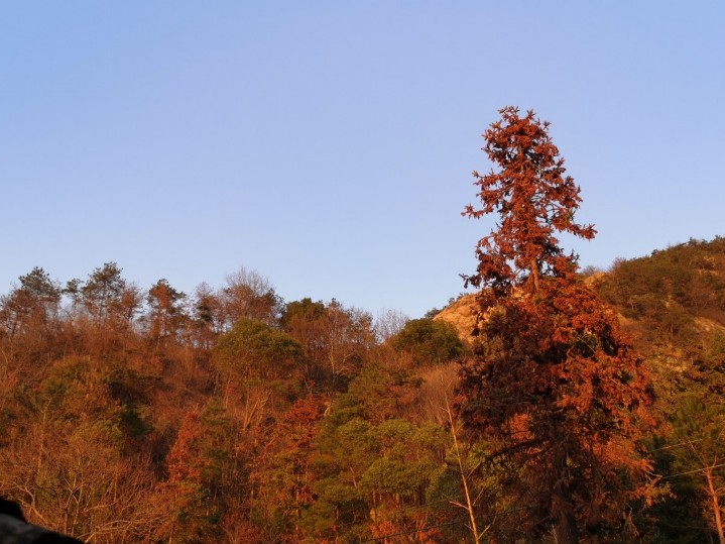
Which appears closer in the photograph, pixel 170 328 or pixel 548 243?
pixel 548 243

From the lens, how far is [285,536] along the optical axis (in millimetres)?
33377

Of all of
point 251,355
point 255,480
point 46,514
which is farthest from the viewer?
point 251,355

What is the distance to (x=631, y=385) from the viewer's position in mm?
15707

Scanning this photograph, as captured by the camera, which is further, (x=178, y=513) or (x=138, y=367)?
(x=138, y=367)

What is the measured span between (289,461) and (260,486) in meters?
2.58

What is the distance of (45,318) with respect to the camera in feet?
192

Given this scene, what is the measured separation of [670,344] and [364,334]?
22973 millimetres

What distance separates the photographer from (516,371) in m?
15.9

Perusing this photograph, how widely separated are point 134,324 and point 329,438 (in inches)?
1270

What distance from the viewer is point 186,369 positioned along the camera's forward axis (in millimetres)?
56040

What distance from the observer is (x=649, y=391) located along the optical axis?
1580 centimetres

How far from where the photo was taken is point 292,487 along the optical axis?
34470 mm

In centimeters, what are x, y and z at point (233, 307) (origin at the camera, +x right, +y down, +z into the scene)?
(-1153, 316, 6563)

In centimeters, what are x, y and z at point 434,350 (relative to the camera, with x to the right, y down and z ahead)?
(500, 550, 5128)

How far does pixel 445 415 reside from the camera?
123 ft

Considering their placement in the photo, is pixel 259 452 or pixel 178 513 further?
pixel 259 452

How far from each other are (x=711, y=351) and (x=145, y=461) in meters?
26.9

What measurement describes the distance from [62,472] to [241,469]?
16.5 metres

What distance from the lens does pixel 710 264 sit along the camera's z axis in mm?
76474

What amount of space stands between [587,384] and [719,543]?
506 inches

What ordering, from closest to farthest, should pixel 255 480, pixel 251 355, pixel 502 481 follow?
pixel 502 481 < pixel 255 480 < pixel 251 355

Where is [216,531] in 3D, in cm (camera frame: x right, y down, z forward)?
(-669, 1187, 3363)
